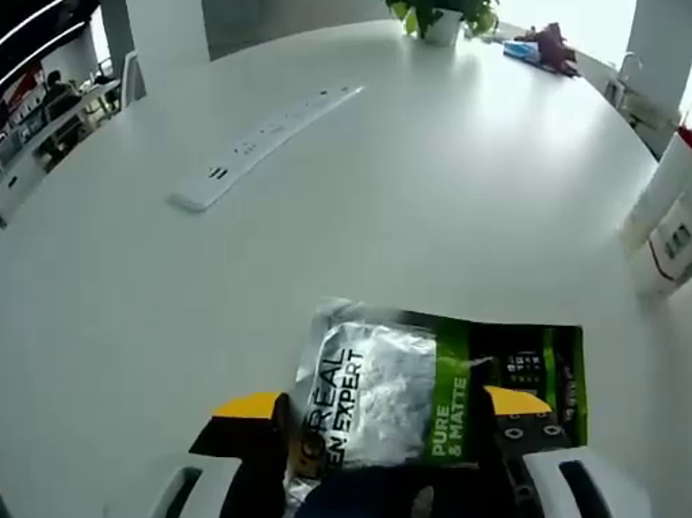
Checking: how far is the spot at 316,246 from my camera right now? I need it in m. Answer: From where the picture was taken, the spot at 316,246 is about 0.177 m away.
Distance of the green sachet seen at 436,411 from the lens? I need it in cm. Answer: The green sachet seen at 436,411 has a depth from the camera of 10.7 cm.
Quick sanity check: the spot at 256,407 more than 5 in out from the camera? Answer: No
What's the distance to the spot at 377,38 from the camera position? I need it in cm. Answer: From the viewpoint of this photo, the spot at 377,38 is 69.9 cm away.
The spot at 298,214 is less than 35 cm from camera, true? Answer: Yes
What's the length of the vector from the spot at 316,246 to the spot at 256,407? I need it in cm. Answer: A straight line from the spot at 316,246 to the spot at 256,407 would be 10.7 cm long.
